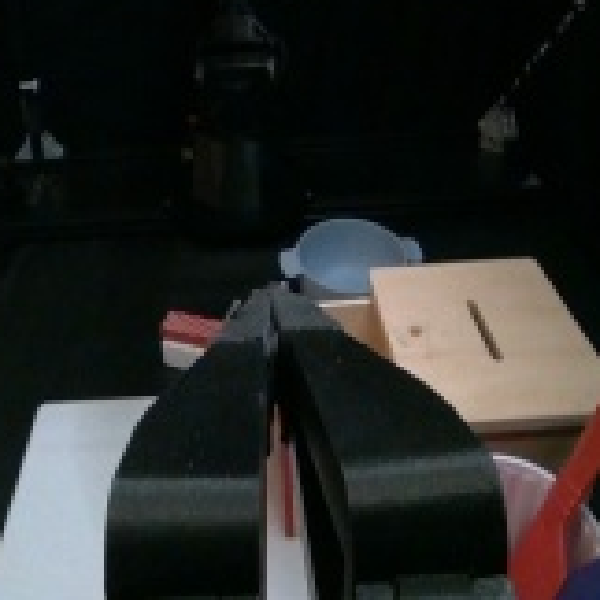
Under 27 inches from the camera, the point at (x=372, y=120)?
No.

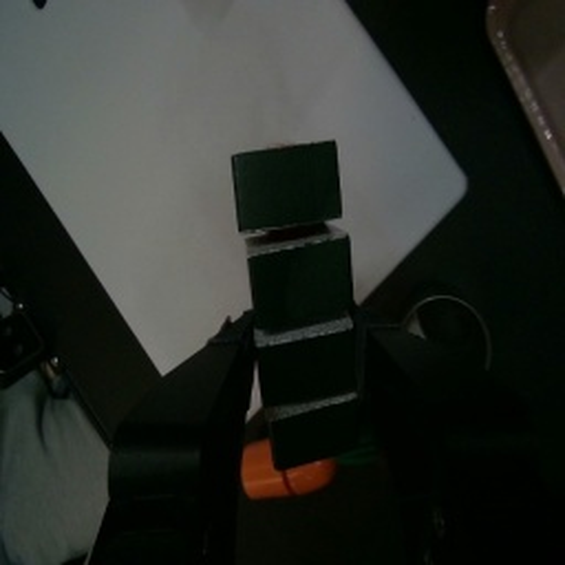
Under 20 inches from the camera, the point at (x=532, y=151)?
Yes.

